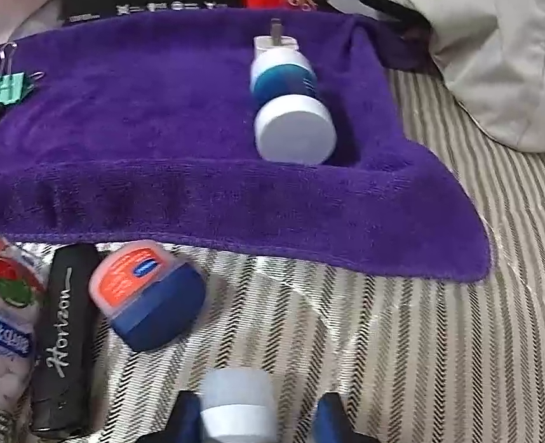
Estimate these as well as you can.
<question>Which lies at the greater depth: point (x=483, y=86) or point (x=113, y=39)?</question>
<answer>point (x=113, y=39)</answer>
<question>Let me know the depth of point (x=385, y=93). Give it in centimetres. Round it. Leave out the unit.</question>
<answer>19</answer>
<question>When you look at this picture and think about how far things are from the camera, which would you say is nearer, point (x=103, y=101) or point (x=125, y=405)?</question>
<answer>point (x=125, y=405)</answer>
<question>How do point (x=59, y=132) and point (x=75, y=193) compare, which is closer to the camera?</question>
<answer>point (x=75, y=193)</answer>
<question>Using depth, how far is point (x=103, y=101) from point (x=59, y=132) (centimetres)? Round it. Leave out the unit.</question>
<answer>4</answer>
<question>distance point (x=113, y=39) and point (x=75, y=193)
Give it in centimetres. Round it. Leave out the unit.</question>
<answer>21</answer>
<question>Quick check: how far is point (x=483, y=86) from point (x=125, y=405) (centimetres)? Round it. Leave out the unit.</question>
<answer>26</answer>
